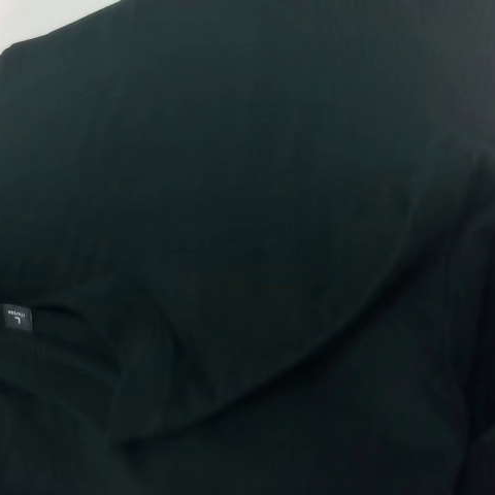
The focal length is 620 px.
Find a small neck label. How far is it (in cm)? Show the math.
Location: (15, 315)
Opposite edges: (4, 317), (31, 317)
Apparent span = 31 - 4 = 27 px
Real span ≈ 1.5 cm
Depth = focal length * real span / apparent span = 620 * 1.5 / 27 = 34.4 cm
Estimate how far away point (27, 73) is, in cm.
56.8
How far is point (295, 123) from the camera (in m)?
0.351
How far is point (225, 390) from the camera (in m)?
0.276
